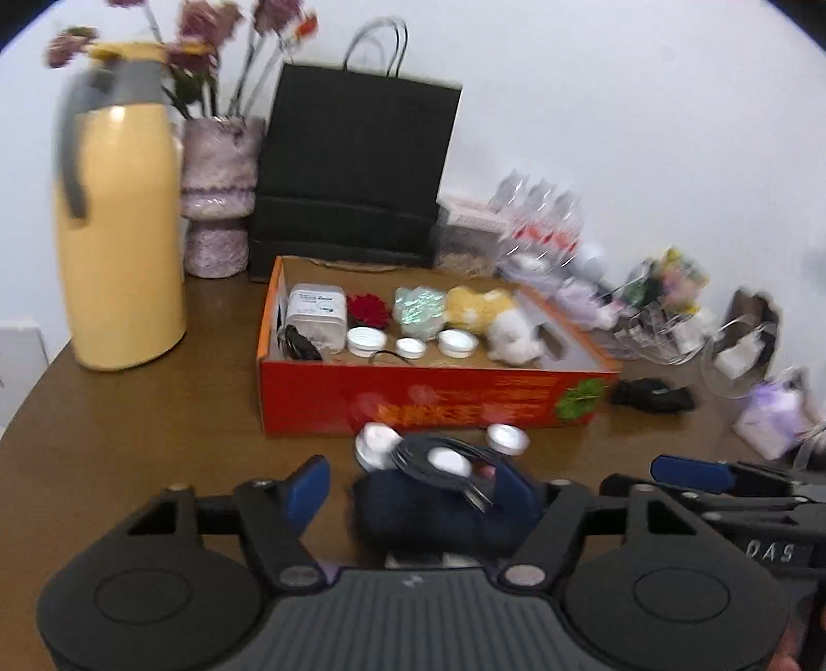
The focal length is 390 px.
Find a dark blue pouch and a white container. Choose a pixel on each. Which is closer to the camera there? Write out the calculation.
Dark blue pouch: pixel (439, 508), depth ≈ 22.0 cm
White container: pixel (316, 312), depth ≈ 37.4 cm
Comparison: 22.0 < 37.4
Closer to the camera: dark blue pouch
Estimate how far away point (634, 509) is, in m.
0.078
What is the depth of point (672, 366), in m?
0.593
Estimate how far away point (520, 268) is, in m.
0.592
